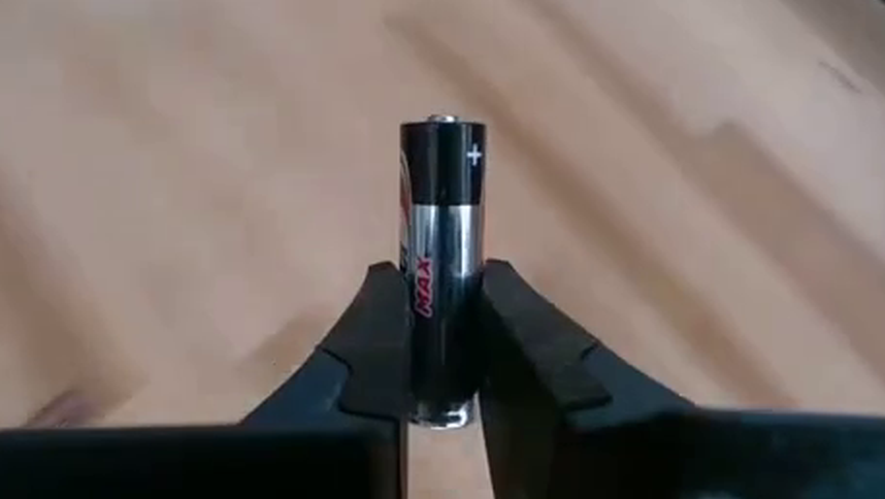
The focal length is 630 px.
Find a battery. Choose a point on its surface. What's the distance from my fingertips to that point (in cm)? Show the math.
Where the fingertips would meet: at (442, 293), depth ≈ 10.9 cm
Battery: at (439, 140), depth ≈ 9.4 cm
Ahead = object depth - fingertip depth = 9.4 - 10.9 = -1.5 cm
Right of the fingertips ≈ -0.2 cm
Down from the fingertips ≈ -2.5 cm
Total distance = sqrt(ahead^2 + right^2 + down^2) = sqrt((-1.5)^2 + (-0.2)^2 + (-2.5)^2) = 2.9 cm
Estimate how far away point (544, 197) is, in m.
0.25
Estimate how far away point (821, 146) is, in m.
0.23
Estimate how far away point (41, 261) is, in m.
0.28
